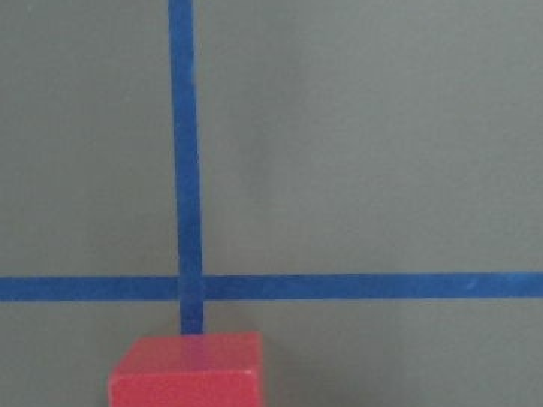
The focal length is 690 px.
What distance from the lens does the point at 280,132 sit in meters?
0.280

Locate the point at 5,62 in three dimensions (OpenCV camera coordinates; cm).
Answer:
(-11.2, -5.9, 27.9)

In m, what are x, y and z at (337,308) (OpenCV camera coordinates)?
(0.026, 0.042, 0.287)

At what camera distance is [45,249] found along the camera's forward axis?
286mm

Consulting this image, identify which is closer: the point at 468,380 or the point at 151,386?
the point at 151,386

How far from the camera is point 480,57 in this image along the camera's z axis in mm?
276

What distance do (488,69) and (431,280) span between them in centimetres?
8.7

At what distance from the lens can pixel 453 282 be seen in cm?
28.5

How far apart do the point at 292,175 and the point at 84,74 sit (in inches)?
3.78

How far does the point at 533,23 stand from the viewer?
0.901 ft

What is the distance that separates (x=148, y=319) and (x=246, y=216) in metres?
0.059

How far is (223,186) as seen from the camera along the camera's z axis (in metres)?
0.283

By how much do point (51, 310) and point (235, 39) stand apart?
0.449 ft

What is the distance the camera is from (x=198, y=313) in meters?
0.288

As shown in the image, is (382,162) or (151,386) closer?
(151,386)

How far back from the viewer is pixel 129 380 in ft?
0.785

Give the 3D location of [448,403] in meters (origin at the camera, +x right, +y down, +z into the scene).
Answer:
(0.070, 0.079, 0.290)

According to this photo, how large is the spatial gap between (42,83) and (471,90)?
0.175 meters

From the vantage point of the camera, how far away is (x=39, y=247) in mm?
286

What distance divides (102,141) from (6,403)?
119 mm
